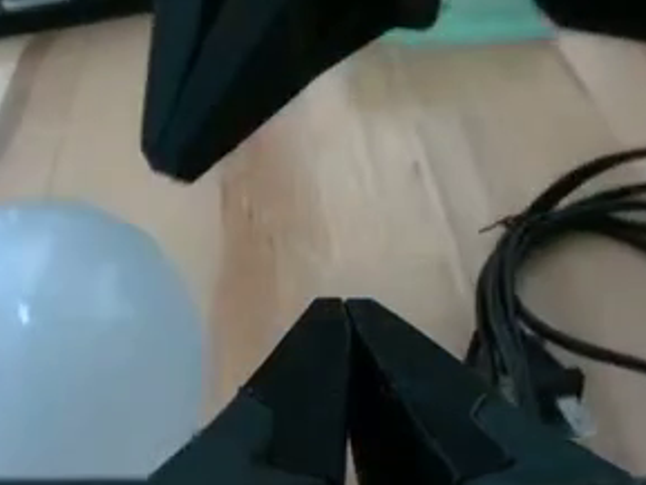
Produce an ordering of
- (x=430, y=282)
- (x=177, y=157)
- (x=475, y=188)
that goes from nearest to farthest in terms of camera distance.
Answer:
(x=177, y=157) < (x=430, y=282) < (x=475, y=188)

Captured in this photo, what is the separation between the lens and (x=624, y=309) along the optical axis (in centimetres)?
27.2

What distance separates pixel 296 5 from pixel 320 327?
6.8cm

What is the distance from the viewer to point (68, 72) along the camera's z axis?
43.5 cm

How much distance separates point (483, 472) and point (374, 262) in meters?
0.24

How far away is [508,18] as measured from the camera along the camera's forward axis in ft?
1.29

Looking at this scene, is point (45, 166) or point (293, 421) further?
point (45, 166)

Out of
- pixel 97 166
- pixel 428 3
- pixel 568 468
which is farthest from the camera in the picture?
pixel 97 166

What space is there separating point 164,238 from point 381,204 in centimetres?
9.8

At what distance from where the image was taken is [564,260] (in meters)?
0.29

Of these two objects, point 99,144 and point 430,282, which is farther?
point 99,144

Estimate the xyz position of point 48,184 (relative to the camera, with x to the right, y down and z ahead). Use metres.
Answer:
(-0.141, -0.030, 0.361)

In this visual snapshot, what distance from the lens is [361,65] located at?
1.323ft

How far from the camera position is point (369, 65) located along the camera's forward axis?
1.320 ft

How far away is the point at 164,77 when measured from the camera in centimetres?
12.9

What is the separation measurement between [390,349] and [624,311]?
212 mm

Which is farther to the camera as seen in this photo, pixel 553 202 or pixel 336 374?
pixel 553 202

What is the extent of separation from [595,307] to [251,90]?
7.38 inches

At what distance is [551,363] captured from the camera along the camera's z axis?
0.799ft

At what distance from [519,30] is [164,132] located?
31.9 cm

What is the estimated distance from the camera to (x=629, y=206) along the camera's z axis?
301mm

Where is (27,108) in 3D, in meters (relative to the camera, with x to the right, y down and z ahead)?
(-0.174, -0.079, 0.411)

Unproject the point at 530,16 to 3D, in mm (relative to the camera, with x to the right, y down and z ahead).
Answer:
(112, -123, 393)
